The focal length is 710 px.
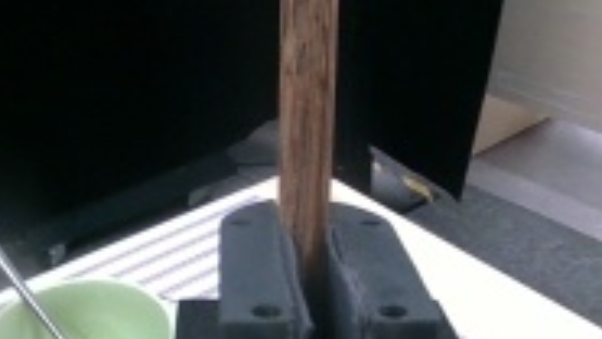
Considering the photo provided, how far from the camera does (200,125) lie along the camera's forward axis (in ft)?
5.775

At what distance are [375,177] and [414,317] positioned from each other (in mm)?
1827

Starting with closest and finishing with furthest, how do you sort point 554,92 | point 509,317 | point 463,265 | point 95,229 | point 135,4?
point 509,317
point 463,265
point 135,4
point 95,229
point 554,92

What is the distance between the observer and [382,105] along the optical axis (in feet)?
5.645

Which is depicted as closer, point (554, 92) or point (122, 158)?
point (122, 158)

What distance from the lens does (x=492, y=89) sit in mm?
1893

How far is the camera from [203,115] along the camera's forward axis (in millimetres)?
1753

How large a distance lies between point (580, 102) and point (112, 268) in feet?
4.624

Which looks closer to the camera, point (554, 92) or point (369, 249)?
point (369, 249)

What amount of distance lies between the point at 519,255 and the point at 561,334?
3.966ft

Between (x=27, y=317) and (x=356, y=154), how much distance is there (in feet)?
4.692

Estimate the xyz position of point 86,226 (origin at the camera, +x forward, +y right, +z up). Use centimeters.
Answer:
(159.6, -50.0, -13.2)

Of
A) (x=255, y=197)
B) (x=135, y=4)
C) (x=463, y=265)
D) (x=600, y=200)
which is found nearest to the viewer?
(x=463, y=265)

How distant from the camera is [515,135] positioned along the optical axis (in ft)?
7.211

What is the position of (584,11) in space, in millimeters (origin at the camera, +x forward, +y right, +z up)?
(1641, 616, 344)

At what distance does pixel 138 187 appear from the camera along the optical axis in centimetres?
168.4

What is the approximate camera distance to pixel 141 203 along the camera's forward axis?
1693 mm

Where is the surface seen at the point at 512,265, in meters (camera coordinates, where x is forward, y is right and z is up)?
(1.646, 0.476, -0.221)

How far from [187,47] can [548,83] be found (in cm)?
86.5

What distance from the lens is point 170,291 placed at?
55.2 cm

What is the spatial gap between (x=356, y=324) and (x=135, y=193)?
1648 mm

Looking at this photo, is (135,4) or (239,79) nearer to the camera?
(135,4)

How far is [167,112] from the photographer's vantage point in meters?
1.671
